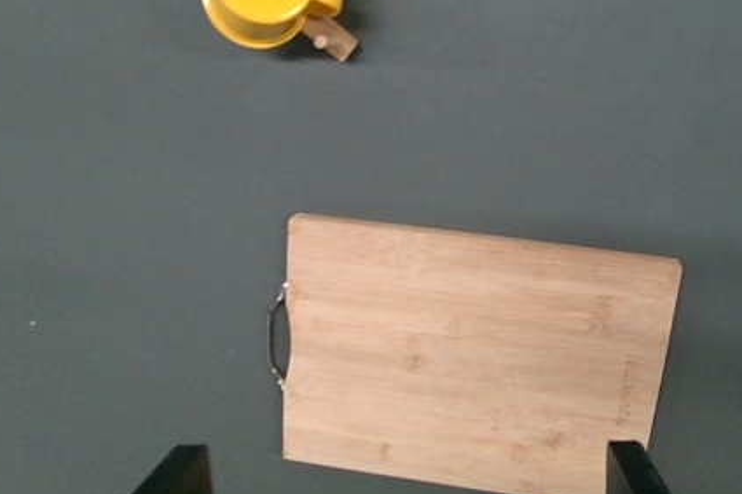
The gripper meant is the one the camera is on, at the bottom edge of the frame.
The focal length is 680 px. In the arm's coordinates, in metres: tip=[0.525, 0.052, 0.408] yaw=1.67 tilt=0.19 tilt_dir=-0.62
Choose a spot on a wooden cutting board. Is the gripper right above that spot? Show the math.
Wooden cutting board: at (474, 362)
Going straight down, the gripper lands at: (502, 192)
Offset right in the picture: about -0.025 m
Offset up in the picture: about -0.149 m
Picture right, in the arm's axes = (cos(yaw), sin(yaw)) = (cos(1.67), sin(1.67)) = (-0.099, 0.995)
Picture up, in the arm's axes = (-sin(yaw), cos(yaw)) = (-0.995, -0.099)
Move = offset right * picture right + offset up * picture up = -0.025 * (-0.099, 0.995) + (-0.149) * (-0.995, -0.099) = (0.151, -0.010) m
Target = tip + move = (0.525, 0.052) + (0.151, -0.010) = (0.676, 0.042) m
Length of the move = sqrt(0.151^2 + (-0.010)^2) = 0.151 m
Lined up (within 0.02 m)? 0.151 >= 0.02, so no
